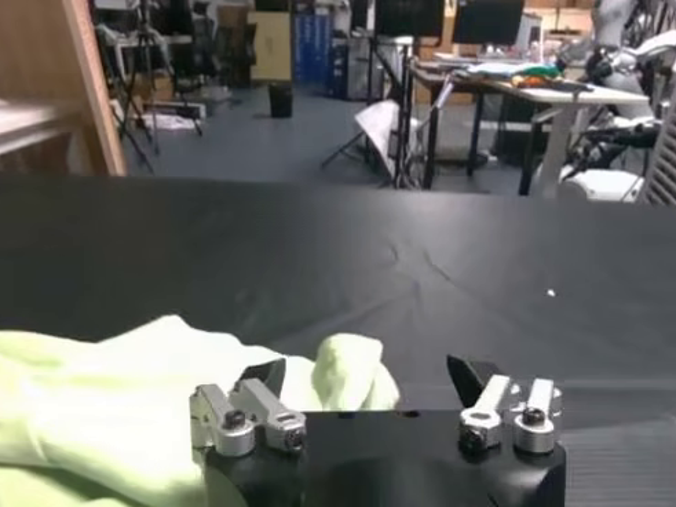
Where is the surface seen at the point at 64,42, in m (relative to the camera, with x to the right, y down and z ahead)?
(-0.781, -0.602, 1.306)

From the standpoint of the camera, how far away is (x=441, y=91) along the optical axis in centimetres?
195.6

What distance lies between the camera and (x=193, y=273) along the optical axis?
0.376m

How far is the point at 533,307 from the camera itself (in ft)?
1.100

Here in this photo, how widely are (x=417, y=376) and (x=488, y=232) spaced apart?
228mm

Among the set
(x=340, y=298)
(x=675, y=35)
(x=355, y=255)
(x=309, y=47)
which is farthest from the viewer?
(x=309, y=47)

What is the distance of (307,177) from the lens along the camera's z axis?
321.8 centimetres

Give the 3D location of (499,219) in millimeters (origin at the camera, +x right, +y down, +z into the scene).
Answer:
(171, -36, 478)

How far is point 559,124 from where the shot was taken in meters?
1.444

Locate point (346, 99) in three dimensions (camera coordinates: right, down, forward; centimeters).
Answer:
(11.1, -203.6, 604.9)

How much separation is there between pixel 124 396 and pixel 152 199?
1.047ft

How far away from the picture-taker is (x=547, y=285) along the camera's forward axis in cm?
36.3

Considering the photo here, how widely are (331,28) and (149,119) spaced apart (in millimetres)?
3850

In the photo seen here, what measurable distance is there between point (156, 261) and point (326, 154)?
344.7cm

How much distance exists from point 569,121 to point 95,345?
1.521 metres

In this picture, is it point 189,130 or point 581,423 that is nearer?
point 581,423

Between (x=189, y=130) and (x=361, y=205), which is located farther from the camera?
(x=189, y=130)

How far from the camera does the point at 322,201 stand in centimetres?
51.4

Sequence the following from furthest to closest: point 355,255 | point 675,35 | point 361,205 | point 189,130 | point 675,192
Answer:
point 189,130
point 675,35
point 675,192
point 361,205
point 355,255

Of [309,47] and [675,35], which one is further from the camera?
[309,47]

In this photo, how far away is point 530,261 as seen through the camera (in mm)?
398

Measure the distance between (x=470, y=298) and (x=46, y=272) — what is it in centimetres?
34.3

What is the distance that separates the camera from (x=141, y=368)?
0.266m
